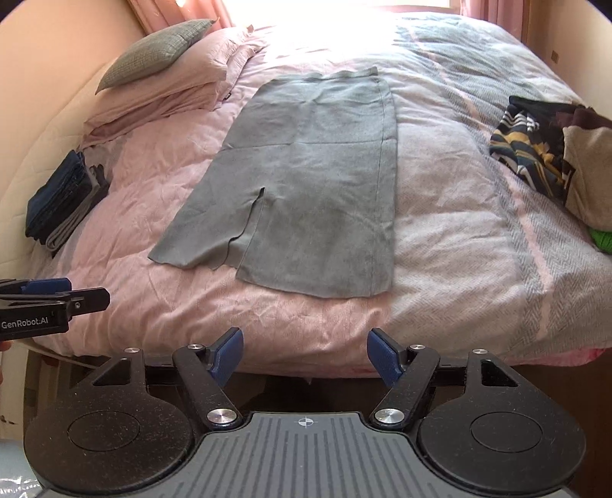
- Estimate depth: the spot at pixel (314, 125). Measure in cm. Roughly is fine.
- about 63 cm
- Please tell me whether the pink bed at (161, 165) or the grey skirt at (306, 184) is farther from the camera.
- the pink bed
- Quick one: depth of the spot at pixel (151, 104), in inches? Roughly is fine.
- about 32 in
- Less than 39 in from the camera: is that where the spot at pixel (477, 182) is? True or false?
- true
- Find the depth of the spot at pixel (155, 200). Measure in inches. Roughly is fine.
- about 24 in
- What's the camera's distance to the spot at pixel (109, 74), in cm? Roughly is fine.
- about 73 cm
